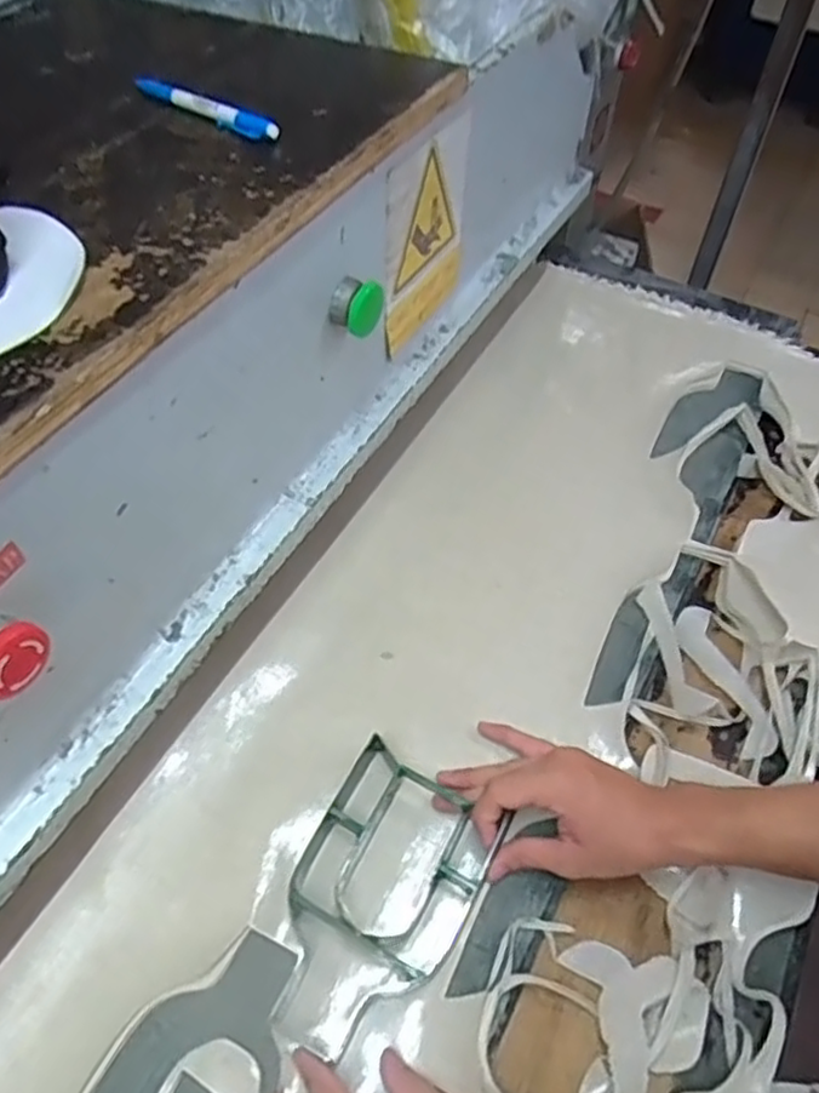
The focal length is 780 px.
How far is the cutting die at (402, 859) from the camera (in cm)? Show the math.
Opposite edges: (447, 787), (358, 942)
Actual span parallel to the image plane ≈ 11.9 cm
Span in the image = sqrt((447 - 358)^2 + (942 - 787)^2) = 179 px
Depth = focal length * actual span / span in the image = 780 * 11.9 / 179 = 51.9 cm
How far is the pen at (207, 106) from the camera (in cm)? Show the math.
Opposite edges: (135, 82), (278, 137)
Actual span parallel to the image plane ≈ 10.2 cm
Span in the image = sqrt((278 - 135)^2 + (137 - 82)^2) = 153 px
Depth = focal length * actual span / span in the image = 780 * 10.2 / 153 = 52.0 cm
